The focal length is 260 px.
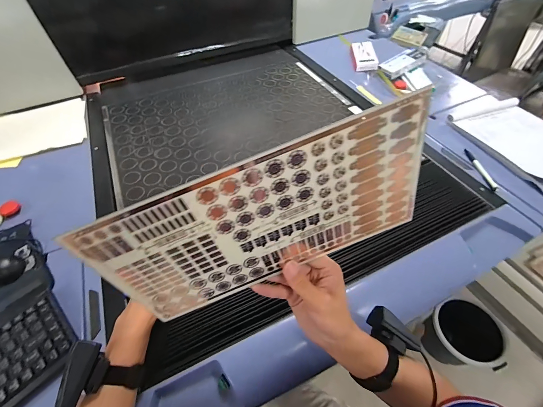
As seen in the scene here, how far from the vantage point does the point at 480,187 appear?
22.74 inches

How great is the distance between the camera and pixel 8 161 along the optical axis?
65.6 centimetres

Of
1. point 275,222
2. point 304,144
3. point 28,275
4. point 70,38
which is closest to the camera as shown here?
point 304,144

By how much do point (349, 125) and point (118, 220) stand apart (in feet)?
0.640

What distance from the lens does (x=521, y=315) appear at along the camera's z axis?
1228mm

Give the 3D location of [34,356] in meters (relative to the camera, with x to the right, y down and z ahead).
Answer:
(-0.344, 0.222, 0.363)

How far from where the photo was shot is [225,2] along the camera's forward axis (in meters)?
2.112

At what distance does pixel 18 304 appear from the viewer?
41.4cm

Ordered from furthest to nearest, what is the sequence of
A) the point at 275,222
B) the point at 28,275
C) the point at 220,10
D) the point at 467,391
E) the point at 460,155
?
the point at 220,10
the point at 467,391
the point at 460,155
the point at 28,275
the point at 275,222

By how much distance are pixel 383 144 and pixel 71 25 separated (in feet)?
5.815

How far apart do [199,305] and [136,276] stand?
8.7 centimetres

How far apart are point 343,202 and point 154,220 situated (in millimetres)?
176

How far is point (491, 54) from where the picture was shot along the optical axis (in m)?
2.030

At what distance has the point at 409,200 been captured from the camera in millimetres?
288

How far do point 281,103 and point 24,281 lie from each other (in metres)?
0.742

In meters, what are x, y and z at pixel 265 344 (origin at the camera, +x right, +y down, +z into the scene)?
(-0.010, 0.226, 0.407)

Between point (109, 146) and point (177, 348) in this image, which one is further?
point (109, 146)

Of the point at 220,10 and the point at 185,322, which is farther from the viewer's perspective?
the point at 220,10

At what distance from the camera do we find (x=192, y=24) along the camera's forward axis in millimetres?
2060

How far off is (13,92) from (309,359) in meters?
1.319

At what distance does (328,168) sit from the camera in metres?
0.230

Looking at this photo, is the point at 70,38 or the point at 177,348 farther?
the point at 70,38

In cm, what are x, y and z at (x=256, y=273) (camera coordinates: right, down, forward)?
(-1.8, 7.9, 29.0)
